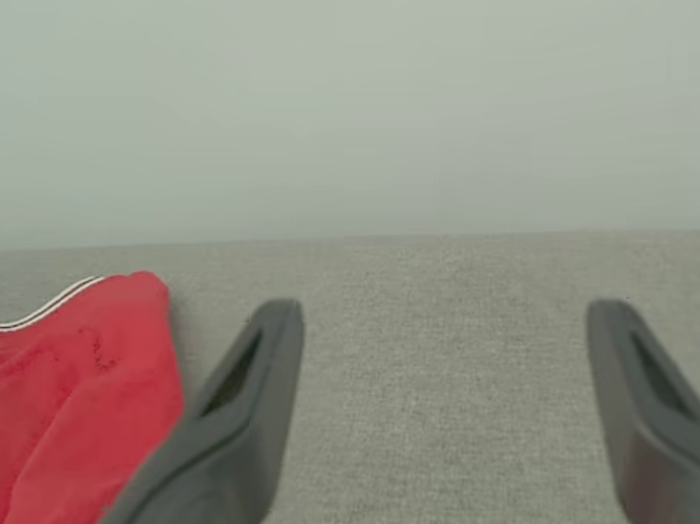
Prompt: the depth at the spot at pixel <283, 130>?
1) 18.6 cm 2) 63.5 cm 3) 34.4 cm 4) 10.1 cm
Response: 2

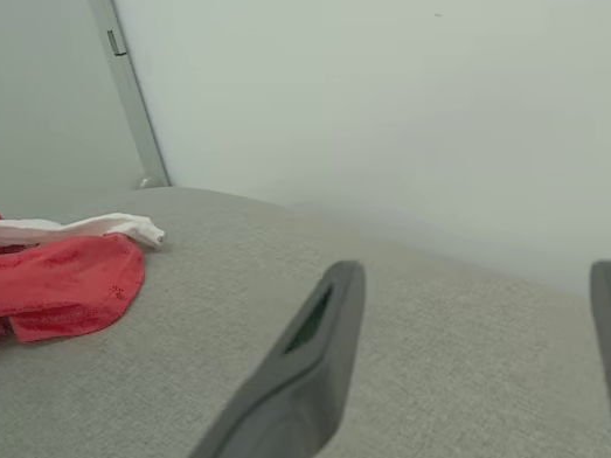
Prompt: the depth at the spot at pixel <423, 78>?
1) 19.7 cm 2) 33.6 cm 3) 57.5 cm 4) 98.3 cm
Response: 3

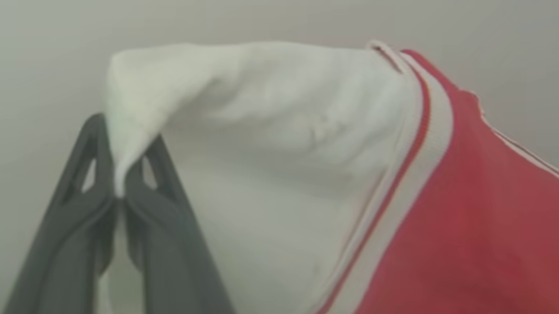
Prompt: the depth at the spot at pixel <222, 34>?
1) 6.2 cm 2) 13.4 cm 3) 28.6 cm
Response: 3

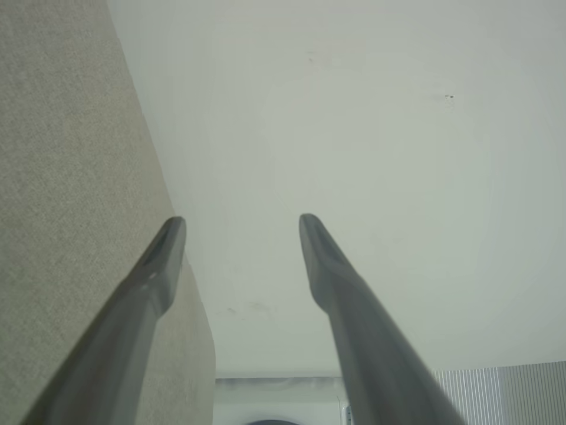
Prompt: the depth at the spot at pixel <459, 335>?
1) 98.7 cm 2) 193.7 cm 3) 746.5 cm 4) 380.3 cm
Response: 1

